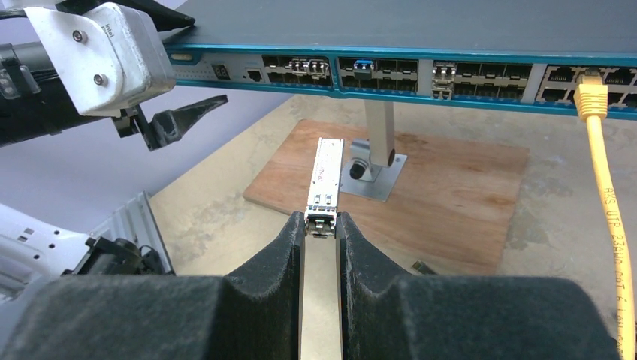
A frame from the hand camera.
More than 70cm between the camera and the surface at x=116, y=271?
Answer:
no
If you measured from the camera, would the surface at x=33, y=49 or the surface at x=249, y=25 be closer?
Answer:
the surface at x=33, y=49
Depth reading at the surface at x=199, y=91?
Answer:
about 69.6cm
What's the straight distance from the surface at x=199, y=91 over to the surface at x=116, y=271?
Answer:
about 40.8cm
